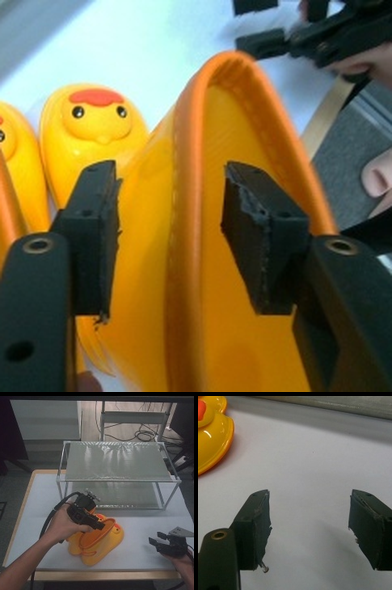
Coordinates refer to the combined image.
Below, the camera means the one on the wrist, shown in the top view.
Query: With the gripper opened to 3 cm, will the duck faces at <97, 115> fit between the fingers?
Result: No.
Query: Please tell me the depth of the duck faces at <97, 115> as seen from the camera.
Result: Around 232 mm.
